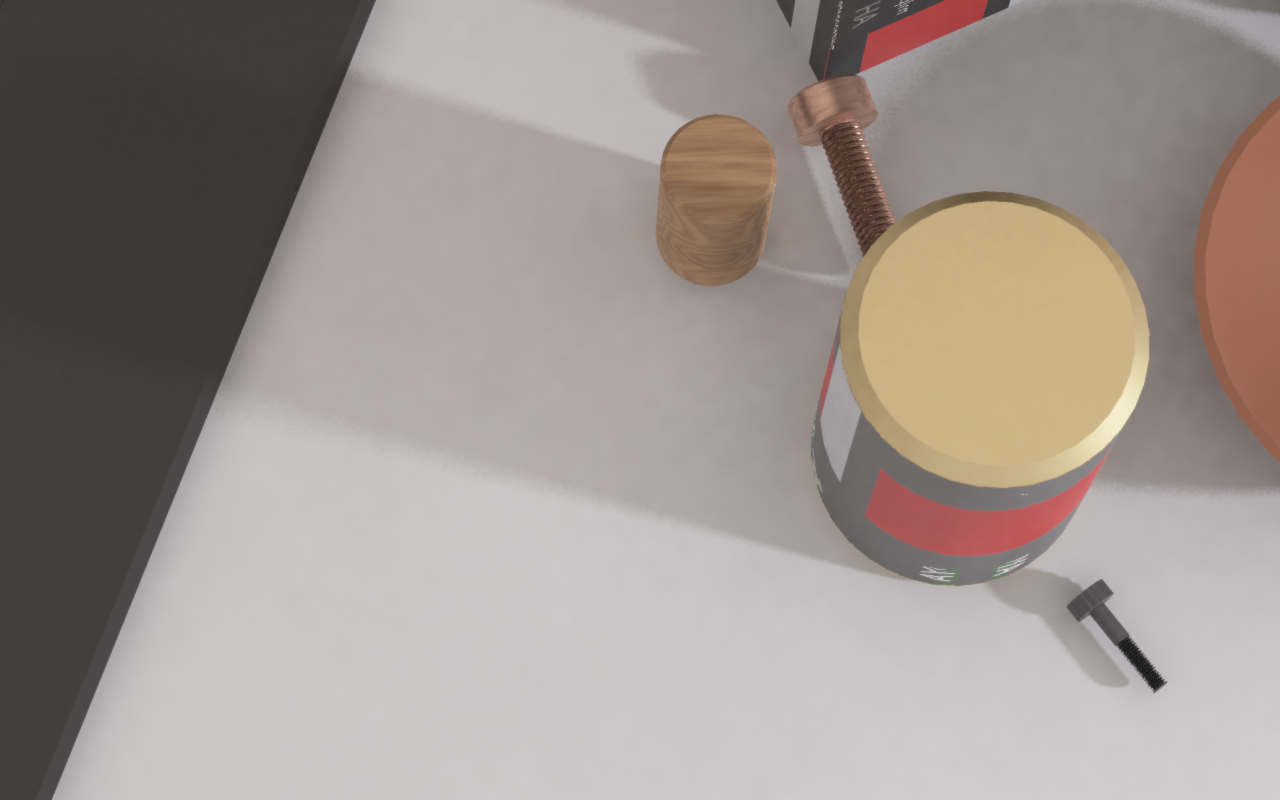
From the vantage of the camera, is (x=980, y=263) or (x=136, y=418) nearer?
(x=980, y=263)

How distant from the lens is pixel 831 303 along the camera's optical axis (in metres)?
0.935

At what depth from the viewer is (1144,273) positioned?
3.082 feet

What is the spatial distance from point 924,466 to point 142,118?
25.3cm

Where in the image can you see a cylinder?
[715,199]

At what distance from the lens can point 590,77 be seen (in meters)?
0.952

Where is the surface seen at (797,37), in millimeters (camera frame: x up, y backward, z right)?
(100, -954, 44)

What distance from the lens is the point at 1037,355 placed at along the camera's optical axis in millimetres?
817

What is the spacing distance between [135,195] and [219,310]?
40mm

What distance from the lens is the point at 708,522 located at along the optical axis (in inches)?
36.11

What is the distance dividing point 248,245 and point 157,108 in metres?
0.047

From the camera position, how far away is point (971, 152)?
94.8 cm

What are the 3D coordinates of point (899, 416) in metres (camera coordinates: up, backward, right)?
(-0.004, -0.812, 0.061)

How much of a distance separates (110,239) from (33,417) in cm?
5.3

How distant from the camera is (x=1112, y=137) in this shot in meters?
0.950

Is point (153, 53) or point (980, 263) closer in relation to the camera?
point (980, 263)

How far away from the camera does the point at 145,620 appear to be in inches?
35.69
